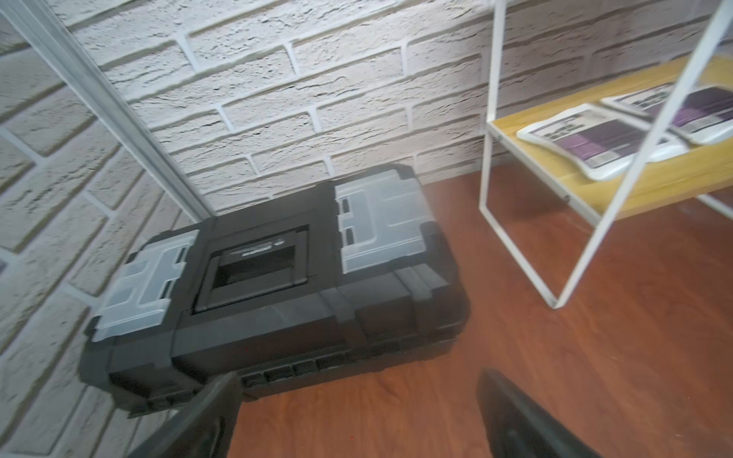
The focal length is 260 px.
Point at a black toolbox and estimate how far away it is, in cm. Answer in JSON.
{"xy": [309, 288], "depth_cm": 24.1}
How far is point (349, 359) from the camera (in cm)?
26.9
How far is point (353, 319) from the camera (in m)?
0.231
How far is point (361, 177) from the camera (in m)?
0.333
